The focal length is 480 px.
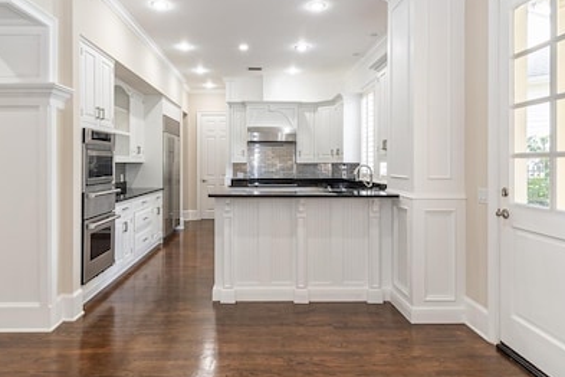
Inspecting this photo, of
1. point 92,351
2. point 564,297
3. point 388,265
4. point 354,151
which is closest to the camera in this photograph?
point 564,297

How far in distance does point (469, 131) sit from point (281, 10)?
2.35 m

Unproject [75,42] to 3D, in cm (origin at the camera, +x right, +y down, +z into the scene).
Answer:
(-164, -115, 379)

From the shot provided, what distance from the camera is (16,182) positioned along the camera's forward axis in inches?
138

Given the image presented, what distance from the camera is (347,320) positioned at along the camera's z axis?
150 inches

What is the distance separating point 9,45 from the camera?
11.4 feet

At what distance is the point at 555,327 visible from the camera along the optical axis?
2.60 meters

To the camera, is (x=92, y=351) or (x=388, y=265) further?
(x=388, y=265)

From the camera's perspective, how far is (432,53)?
147 inches

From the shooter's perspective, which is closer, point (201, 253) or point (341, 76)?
point (201, 253)

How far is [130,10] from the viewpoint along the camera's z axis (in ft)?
16.0

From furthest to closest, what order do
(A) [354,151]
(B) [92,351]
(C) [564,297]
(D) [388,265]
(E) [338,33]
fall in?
(A) [354,151]
(E) [338,33]
(D) [388,265]
(B) [92,351]
(C) [564,297]

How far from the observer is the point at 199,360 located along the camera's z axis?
2920 mm

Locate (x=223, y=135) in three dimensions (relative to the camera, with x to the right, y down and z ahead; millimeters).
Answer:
(-1256, -1104, 10175)

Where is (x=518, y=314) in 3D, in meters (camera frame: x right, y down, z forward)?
(1.46, 0.78, 2.98)

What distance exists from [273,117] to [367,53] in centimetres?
245

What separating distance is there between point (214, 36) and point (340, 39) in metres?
1.54

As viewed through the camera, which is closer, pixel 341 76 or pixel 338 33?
pixel 338 33

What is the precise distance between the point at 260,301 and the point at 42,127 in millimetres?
2303

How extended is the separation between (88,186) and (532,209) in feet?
11.3

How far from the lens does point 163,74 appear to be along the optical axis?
7115 mm

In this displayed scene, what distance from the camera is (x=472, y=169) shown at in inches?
142

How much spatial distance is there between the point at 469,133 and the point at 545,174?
3.22 ft
